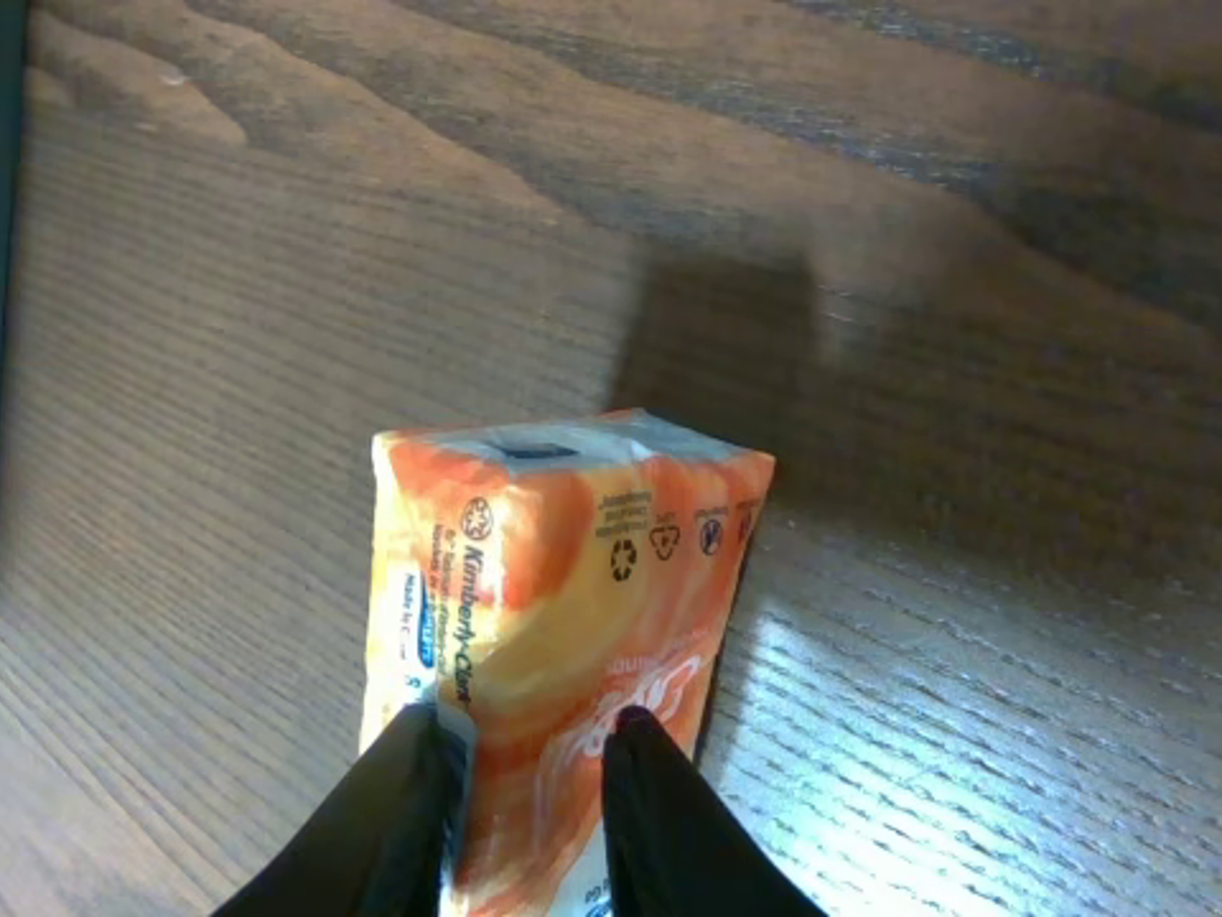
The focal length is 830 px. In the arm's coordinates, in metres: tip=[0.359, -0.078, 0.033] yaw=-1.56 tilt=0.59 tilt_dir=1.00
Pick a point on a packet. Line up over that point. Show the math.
Packet: at (563, 531)
Spot straight below the gripper: (506, 752)
Gap right in the image ≈ 0.007 m
Gap up in the image ≈ 0.028 m
Image right, in the arm's axes = (cos(yaw), sin(yaw)) = (cos(-1.56), sin(-1.56)) = (0.011, -1.000)
Image up, in the arm's axes = (-sin(yaw), cos(yaw)) = (1.000, 0.011)
Move = gap right × image right + gap up × image up = 0.007 × (0.011, -1.000) + 0.028 × (1.000, 0.011) = (0.028, -0.007) m
New position = tip + move = (0.359, -0.078) + (0.028, -0.007) = (0.387, -0.085) m
Distance to move = √(0.028² + (-0.007)²) = 0.029 m
Lined up before the move (within 0.02 m)? 0.029 ≥ 0.02, so no
